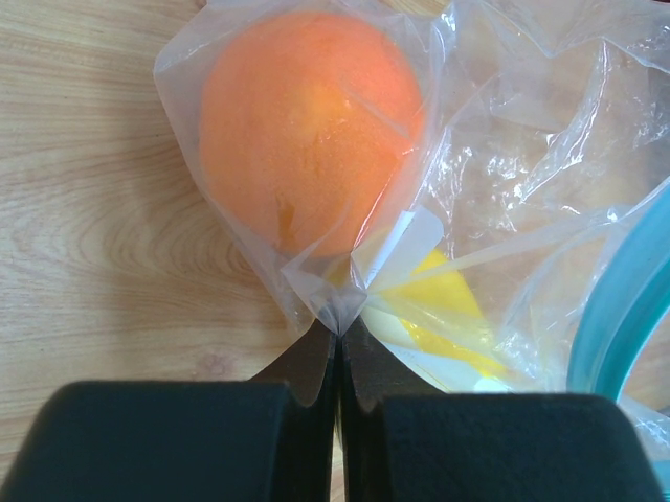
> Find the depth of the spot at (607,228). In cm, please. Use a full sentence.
The spot at (607,228) appears at a camera distance of 29.5 cm.
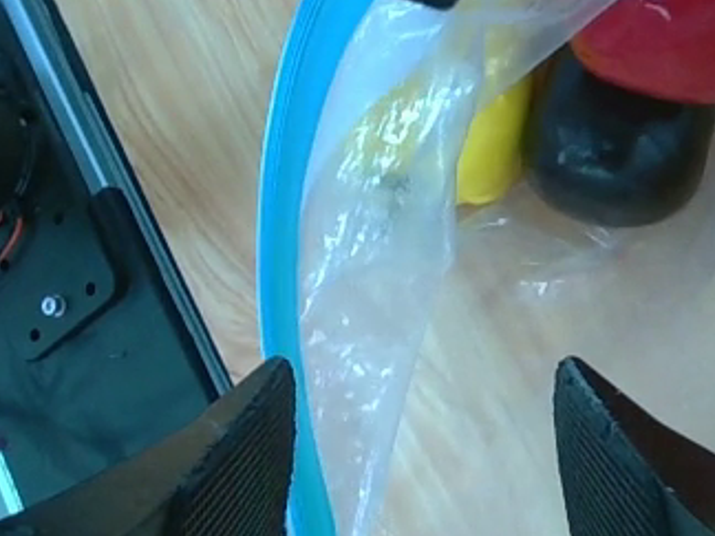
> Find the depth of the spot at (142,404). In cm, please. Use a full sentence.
The spot at (142,404) appears at a camera distance of 39.6 cm.
